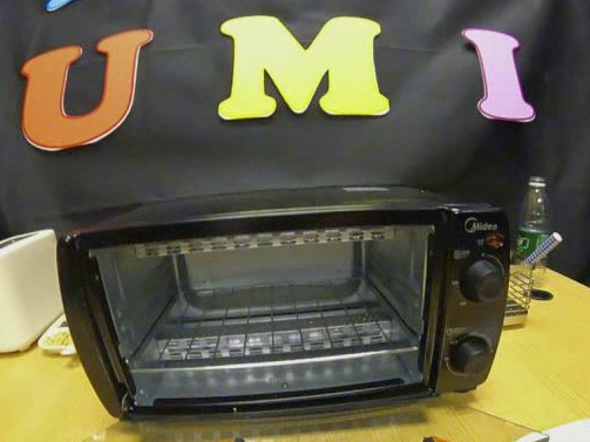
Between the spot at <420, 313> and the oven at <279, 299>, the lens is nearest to the spot at <420, 313>.
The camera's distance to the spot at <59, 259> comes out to 20.8 centimetres.
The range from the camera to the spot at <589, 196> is 72.0 centimetres.
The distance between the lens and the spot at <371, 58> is 68.0 centimetres.
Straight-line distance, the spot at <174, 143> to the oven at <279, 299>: 40.5 centimetres.
